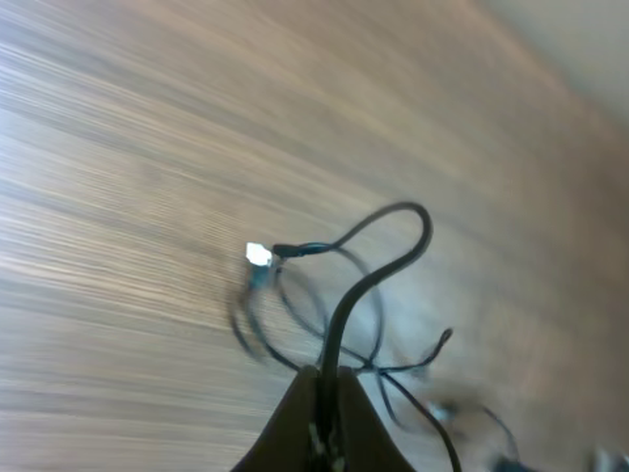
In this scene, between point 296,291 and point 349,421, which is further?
point 296,291

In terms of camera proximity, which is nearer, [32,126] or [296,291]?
[32,126]

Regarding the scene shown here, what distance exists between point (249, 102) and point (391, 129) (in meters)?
0.138

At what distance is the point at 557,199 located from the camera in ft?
1.694

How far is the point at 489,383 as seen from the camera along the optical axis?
0.481 m

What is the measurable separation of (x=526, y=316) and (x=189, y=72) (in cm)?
45.1

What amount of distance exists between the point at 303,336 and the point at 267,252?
0.268ft

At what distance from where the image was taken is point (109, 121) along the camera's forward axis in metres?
0.298

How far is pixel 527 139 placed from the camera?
0.486 metres

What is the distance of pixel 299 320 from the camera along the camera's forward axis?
37.0 cm

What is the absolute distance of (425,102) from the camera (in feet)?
1.369

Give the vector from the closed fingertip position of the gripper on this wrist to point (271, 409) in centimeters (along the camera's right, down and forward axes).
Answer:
(-3.9, 11.4, 26.8)

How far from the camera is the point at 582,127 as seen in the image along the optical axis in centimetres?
53.0

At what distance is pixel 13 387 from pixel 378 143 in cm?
33.6

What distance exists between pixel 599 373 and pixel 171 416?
0.575 meters

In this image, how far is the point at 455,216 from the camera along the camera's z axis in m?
0.443

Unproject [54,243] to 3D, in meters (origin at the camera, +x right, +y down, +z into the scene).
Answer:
(-0.173, 0.005, 0.288)

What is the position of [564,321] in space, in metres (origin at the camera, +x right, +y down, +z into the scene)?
(0.325, 0.112, 0.537)

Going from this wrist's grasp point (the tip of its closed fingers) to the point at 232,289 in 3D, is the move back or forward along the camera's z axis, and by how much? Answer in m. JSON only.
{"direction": "forward", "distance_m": 0.248}

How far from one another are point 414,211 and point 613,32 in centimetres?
28.3

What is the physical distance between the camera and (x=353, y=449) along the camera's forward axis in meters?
0.059

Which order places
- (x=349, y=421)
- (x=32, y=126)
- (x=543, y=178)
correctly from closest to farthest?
(x=349, y=421)
(x=32, y=126)
(x=543, y=178)

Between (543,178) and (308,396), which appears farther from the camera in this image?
(543,178)

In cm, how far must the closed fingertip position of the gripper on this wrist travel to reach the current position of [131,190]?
25.8

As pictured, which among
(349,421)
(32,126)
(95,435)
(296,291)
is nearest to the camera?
(349,421)

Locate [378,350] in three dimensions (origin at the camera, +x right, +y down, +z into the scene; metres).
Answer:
(0.062, 0.111, 0.409)

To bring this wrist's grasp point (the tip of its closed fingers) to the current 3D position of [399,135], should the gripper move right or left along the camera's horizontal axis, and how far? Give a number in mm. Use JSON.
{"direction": "right", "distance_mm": 79}
